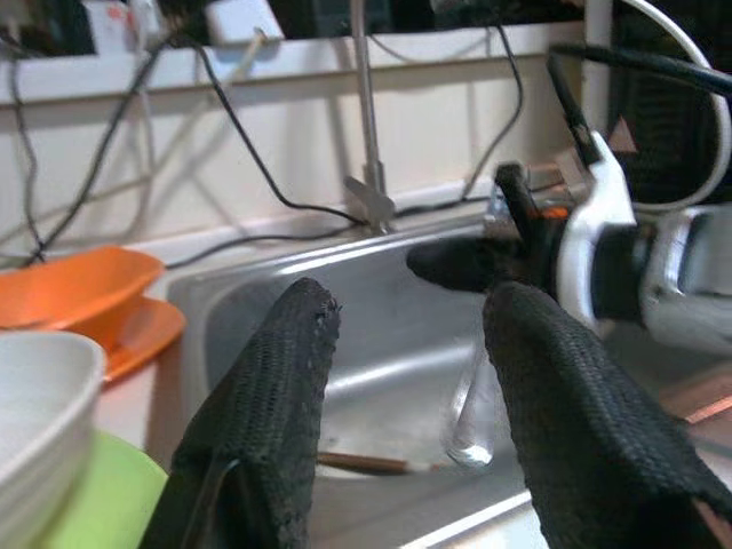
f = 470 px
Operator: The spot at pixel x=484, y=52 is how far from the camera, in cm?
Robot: Approx. 60.7 cm
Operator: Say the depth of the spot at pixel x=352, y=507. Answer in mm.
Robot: Approx. 190 mm
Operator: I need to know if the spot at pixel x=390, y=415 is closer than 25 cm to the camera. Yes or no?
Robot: No
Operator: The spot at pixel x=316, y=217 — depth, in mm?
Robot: Approx. 608 mm
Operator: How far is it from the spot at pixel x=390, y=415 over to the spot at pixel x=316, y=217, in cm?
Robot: Approx. 26.8 cm
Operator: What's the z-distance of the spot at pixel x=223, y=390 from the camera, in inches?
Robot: Approx. 2.6 in
